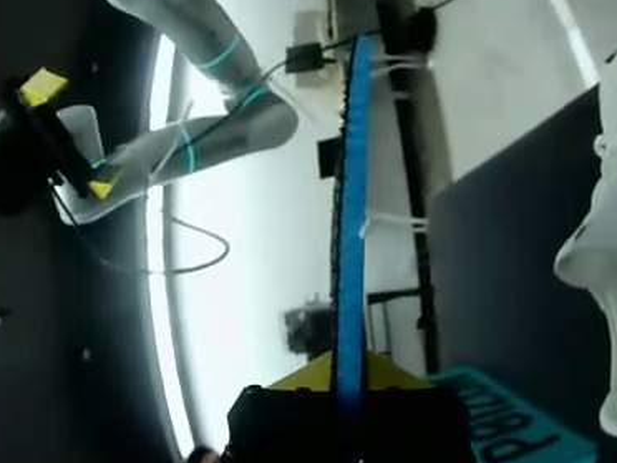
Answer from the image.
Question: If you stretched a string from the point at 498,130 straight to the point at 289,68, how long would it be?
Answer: The distance is about 2.00 m.

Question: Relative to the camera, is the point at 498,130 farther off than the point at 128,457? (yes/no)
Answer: no

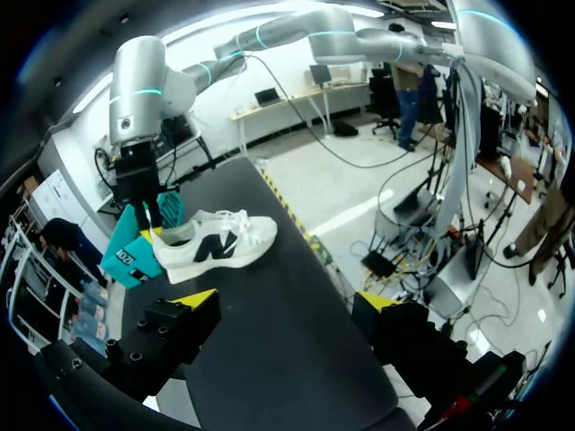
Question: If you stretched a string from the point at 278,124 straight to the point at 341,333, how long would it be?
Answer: The distance is about 3.52 m.

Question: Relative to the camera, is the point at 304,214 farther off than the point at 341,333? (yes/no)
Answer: yes

